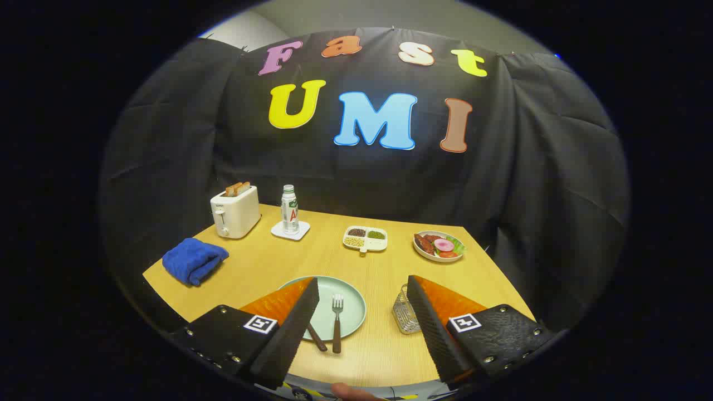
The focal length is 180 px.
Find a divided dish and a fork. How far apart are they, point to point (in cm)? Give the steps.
Divided dish: pixel (365, 238), depth: about 64.7 cm
Fork: pixel (337, 322), depth: about 30.2 cm
Difference in the image plane: about 15.7 cm
Depth difference = 64.7 - 30.2 = 34.5 cm
Total distance = sqrt(difference in the image plane^2 + depth difference^2) = sqrt(15.7^2 + 34.5^2) = 37.9 cm
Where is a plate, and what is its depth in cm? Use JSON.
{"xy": [354, 304], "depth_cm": 35.4}
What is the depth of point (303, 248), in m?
0.575
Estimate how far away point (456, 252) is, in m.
0.556
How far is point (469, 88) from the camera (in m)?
0.572
